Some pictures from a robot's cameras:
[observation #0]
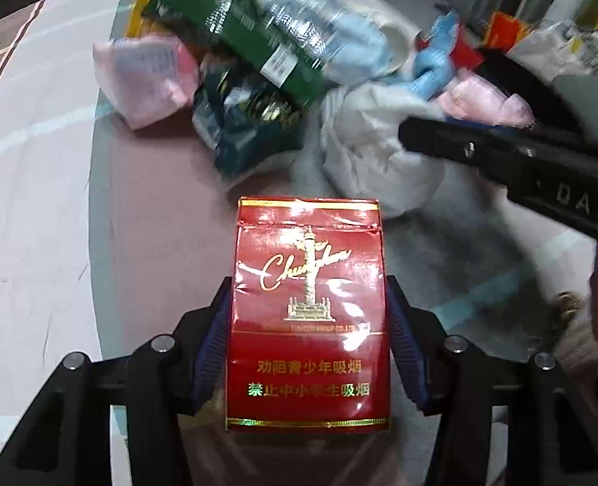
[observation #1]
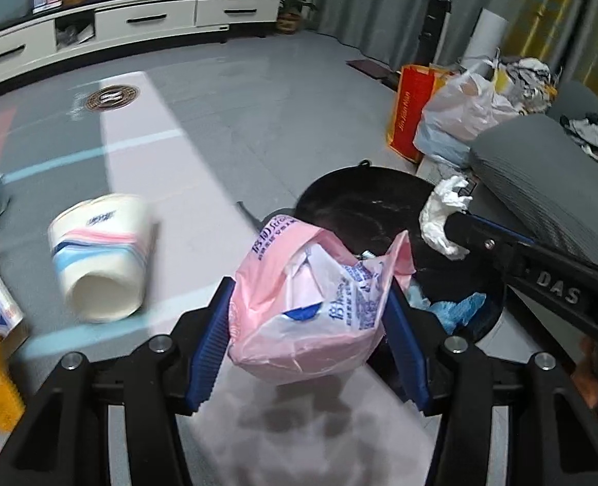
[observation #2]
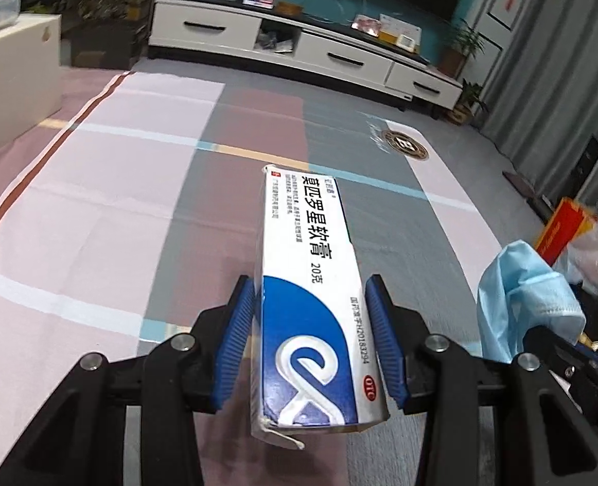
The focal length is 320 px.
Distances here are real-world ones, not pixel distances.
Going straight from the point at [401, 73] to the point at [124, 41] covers 1628 mm.
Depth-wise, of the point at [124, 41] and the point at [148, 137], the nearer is the point at [148, 137].
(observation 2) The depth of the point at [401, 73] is 1706 mm.
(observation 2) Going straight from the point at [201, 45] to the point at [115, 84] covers 1397 mm.
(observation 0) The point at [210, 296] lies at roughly 153 mm from the camera.
